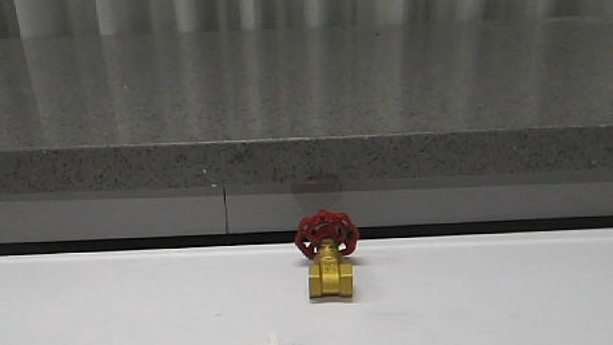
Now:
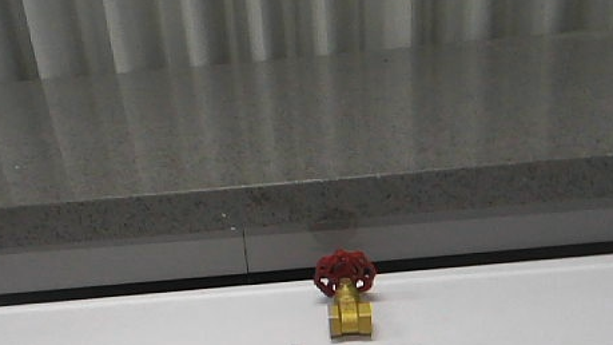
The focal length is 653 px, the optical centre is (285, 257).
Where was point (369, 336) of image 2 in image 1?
[349, 297]
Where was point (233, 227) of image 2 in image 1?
[213, 185]
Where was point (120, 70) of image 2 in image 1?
[105, 32]
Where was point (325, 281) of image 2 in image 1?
[306, 243]
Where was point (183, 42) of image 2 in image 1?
[170, 7]
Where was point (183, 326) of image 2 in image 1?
[157, 283]
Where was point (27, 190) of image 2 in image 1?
out of view
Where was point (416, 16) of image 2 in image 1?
out of view
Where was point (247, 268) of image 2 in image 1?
[227, 228]
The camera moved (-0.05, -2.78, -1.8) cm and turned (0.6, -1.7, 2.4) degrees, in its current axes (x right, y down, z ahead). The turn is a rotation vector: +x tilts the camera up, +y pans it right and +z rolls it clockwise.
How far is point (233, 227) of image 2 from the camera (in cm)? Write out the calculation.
In image 1: (213, 185)
Lens distortion: small
Corrected for the turn = (213, 185) rotated by (-0.6, 1.7, -2.4) degrees = (230, 195)
Shift in y = 195 - 227 = -32 px
Pixels from centre = 195 - 257 = -62 px
Depth = (focal length * move down - pixels from centre * move ahead) / shift = (653 * (-2.78) - (-62) * (-1.8)) / (-32) = (-1815.34 - 111.6) / (-32) = -1926.94 / (-32) = 60.2 cm
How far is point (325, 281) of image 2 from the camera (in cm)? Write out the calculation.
In image 1: (306, 243)
Lens distortion: small
Corrected for the turn = (306, 243) rotated by (-0.6, 1.7, -2.4) degrees = (325, 249)
Shift in y = 249 - 281 = -32 px
Pixels from centre = 249 - 257 = -8 px
Depth = (focal length * move down - pixels from centre * move ahead) / shift = (653 * (-2.78) - (-8) * (-1.8)) / (-32) = (-1815.34 - 14.4) / (-32) = -1829.74 / (-32) = 57.2 cm
